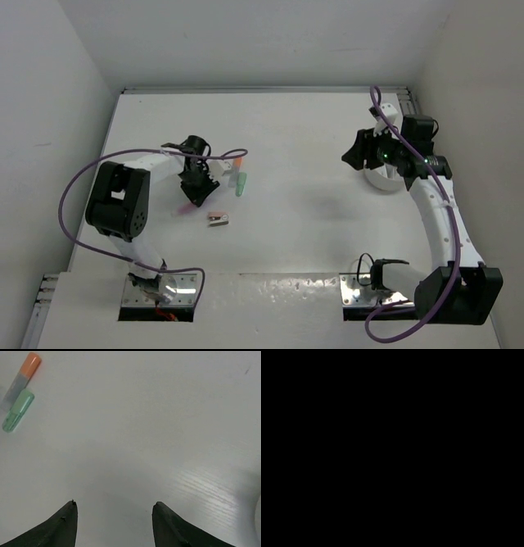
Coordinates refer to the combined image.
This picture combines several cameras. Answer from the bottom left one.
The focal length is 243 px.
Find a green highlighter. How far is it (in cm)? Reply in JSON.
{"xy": [18, 410], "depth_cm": 43.2}
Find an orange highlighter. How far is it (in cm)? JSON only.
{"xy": [24, 375], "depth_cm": 43.5}
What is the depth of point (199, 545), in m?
0.08
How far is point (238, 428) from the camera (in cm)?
33.4
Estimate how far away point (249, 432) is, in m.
0.33
